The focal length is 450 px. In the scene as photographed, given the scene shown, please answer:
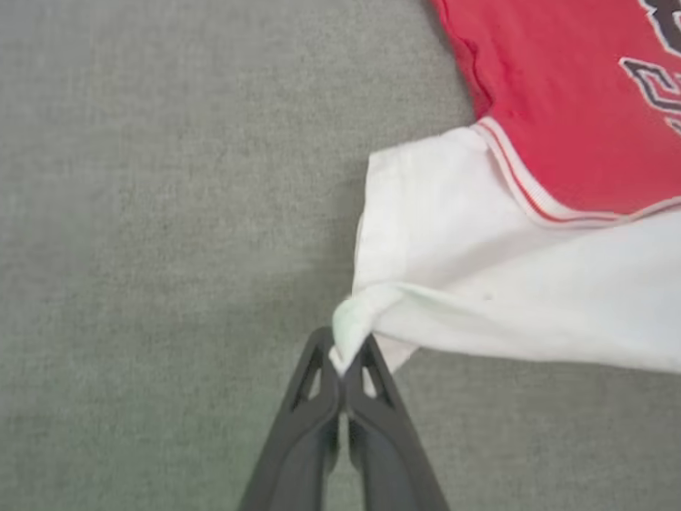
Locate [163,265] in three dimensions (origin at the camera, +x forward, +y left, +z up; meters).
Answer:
(0.166, 0.066, -0.004)

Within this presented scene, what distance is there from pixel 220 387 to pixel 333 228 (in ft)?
0.24

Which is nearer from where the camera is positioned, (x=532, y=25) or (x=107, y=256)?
(x=107, y=256)

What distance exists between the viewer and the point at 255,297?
0.17m

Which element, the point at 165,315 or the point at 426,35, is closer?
the point at 165,315

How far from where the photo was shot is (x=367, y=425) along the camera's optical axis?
0.245 feet

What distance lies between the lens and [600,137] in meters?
0.20

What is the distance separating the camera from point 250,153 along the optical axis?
0.611 ft

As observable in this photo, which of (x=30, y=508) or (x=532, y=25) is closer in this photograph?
(x=30, y=508)

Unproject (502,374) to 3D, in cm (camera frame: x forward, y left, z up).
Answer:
(17.0, -6.2, -4.6)

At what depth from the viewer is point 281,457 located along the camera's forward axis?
0.07 metres

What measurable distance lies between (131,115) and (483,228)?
0.15 m

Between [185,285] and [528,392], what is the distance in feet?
0.45

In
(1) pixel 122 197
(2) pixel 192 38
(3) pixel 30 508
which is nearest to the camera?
(3) pixel 30 508

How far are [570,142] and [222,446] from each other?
0.19 metres

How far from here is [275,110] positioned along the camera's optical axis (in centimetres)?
19.6

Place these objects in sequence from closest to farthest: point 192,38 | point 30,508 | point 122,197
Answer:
point 30,508, point 122,197, point 192,38

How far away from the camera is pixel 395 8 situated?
22.9 cm

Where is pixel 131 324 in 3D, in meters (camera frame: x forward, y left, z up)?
(0.159, 0.074, -0.024)

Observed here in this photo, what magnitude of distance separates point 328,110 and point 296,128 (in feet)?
0.06

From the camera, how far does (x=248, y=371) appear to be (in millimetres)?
159

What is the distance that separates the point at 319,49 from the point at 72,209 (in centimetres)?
12.8

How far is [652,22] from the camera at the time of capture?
9.41 inches
